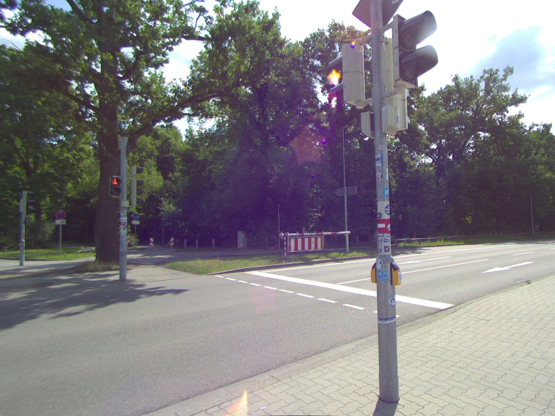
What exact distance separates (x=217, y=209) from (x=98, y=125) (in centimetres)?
1602

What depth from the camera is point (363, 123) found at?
9.92ft

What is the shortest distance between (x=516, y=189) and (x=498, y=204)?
3.10 m

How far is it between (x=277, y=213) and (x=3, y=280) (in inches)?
624

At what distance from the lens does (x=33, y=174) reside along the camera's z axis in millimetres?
35503

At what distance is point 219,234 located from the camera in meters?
32.6

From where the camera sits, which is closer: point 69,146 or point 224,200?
point 224,200

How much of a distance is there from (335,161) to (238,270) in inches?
955

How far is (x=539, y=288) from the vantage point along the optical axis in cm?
682

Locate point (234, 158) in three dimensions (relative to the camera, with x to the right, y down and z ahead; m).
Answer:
(-3.44, -3.83, 28.06)

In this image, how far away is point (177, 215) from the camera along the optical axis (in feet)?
131

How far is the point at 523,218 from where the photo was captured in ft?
199

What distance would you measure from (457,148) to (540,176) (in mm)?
11642

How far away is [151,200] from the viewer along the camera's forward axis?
4691 cm

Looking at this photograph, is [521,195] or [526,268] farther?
[521,195]

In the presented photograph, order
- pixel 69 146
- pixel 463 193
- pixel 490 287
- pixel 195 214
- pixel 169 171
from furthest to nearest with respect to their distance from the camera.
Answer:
pixel 169 171, pixel 463 193, pixel 69 146, pixel 195 214, pixel 490 287

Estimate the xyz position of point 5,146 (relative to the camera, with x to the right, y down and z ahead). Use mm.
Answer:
(-25917, -5624, 34582)

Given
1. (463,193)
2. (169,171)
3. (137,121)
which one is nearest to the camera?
(137,121)

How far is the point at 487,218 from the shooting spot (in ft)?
158

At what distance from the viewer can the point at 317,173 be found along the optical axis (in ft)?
96.8

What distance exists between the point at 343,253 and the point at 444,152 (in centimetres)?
4856

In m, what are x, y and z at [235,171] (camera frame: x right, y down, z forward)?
(-2.83, -2.38, 23.62)

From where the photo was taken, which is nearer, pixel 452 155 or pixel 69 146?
pixel 69 146
